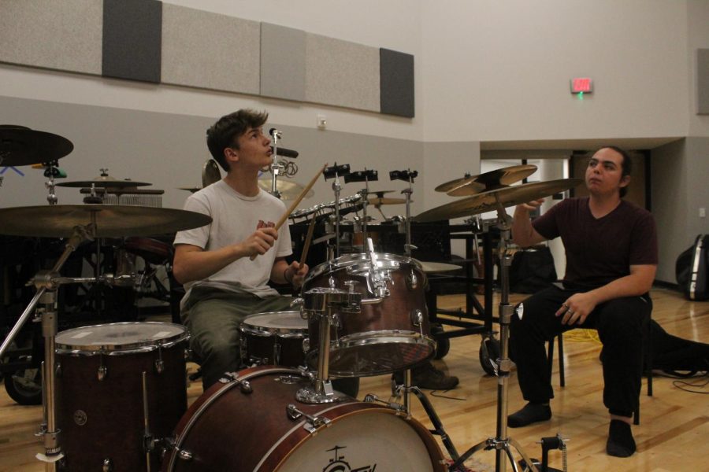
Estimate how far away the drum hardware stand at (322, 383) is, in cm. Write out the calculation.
Opposite edges: (333, 288), (324, 403)
Physical size ≈ 29.3 cm
Size in the image = √((333 − 324)² + (403 − 288)²) = 115 px
Focal length ≈ 550 px
Distance from the camera = focal length × physical size ÷ size in the image = 550 × 29.3 ÷ 115 = 140.1 cm
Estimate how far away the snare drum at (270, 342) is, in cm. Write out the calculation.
Opposite edges: (240, 339), (307, 339)
Physical size ≈ 22.6 cm
Size in the image = 307 − 240 = 67 px
Distance from the camera = focal length × physical size ÷ size in the image = 550 × 22.6 ÷ 67 = 185.5 cm
